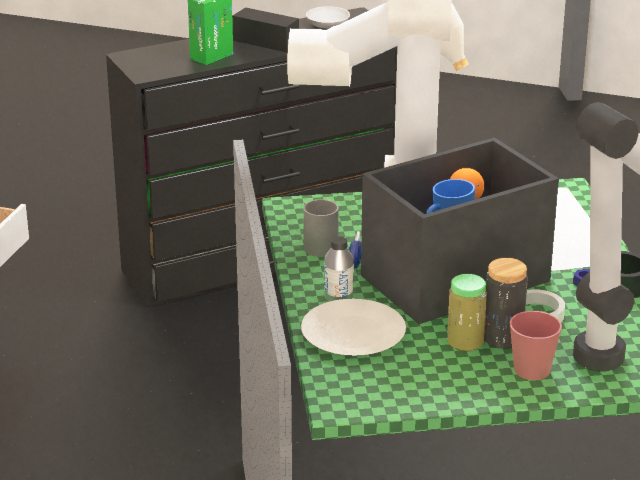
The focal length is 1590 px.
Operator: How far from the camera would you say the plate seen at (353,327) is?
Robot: 2.87 m
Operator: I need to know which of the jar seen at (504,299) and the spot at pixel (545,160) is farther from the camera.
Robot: the spot at pixel (545,160)
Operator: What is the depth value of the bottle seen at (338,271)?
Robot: 2.91 m
